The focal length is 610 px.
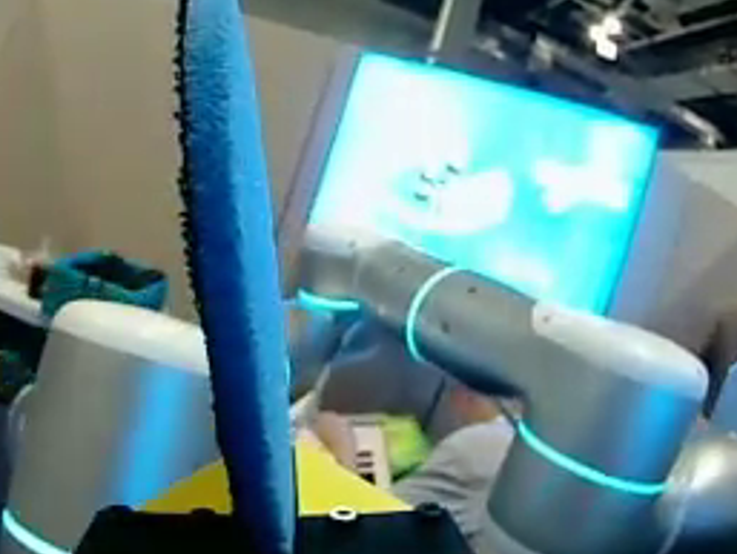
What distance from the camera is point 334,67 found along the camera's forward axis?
2296 mm

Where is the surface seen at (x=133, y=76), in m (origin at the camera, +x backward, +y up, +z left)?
(-2.279, 0.828, 0.964)

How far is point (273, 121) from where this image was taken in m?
2.30

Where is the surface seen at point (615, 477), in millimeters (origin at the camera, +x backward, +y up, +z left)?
(-360, -132, -163)

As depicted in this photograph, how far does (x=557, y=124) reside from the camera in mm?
1765

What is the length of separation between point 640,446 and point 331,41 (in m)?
2.21

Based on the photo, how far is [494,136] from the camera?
185.6cm

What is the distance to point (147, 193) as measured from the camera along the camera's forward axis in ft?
7.68

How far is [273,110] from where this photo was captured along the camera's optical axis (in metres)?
2.30

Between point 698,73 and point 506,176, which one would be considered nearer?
point 506,176

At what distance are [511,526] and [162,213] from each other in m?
2.21

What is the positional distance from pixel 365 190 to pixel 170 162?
0.85 metres

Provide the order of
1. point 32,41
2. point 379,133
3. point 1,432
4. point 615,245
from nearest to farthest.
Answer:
point 1,432 < point 615,245 < point 379,133 < point 32,41

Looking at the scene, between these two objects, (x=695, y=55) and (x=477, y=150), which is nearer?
(x=477, y=150)

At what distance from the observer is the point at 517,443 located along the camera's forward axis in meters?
0.41

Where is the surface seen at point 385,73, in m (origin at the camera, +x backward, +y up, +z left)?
(-1.996, 0.691, -0.070)

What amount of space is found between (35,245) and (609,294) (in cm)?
226.8

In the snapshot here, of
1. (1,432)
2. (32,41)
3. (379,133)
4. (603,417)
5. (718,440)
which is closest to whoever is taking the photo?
(603,417)

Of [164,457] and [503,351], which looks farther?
[503,351]

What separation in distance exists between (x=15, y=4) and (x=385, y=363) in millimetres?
2280

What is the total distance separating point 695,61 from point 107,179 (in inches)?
265.03

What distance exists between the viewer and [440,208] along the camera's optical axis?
1.95 m

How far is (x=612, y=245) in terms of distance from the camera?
1701 mm
